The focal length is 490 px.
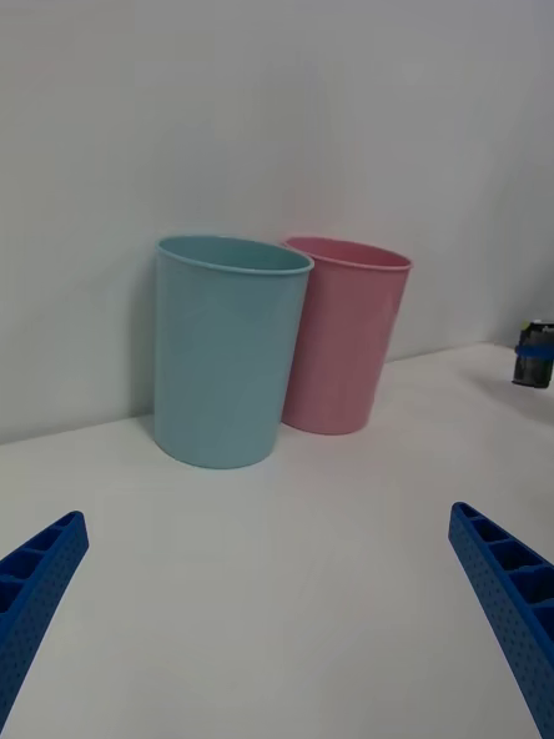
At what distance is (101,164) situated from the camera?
47.5 cm

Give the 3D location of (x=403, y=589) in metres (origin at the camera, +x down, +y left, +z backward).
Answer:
(0.181, -0.104, -0.396)

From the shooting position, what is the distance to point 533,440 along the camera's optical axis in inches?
26.89

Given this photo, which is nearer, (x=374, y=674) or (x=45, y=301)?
(x=374, y=674)

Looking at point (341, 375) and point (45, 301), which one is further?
point (341, 375)

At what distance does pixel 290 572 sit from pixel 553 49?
92.1 centimetres

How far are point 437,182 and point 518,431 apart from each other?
0.40 meters

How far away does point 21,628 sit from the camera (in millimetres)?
103

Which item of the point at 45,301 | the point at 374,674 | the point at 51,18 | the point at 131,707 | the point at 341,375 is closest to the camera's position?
the point at 131,707

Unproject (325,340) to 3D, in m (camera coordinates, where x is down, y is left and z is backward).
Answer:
(-0.034, -0.055, -0.570)

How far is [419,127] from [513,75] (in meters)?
0.22

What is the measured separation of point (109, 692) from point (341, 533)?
9.22 inches

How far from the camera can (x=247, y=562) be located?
39.9 cm

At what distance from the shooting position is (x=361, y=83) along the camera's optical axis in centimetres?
62.3

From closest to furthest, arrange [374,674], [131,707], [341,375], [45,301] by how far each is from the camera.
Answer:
[131,707], [374,674], [45,301], [341,375]

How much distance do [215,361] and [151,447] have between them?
5.57 inches

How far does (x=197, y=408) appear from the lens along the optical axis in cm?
49.2

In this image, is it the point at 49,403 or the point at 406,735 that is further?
the point at 49,403

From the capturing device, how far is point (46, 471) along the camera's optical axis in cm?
47.0

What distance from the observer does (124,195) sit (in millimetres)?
496

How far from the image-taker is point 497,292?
1011mm

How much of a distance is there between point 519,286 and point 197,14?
33.07 inches

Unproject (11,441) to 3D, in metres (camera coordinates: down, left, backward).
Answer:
(0.076, 0.281, -0.511)
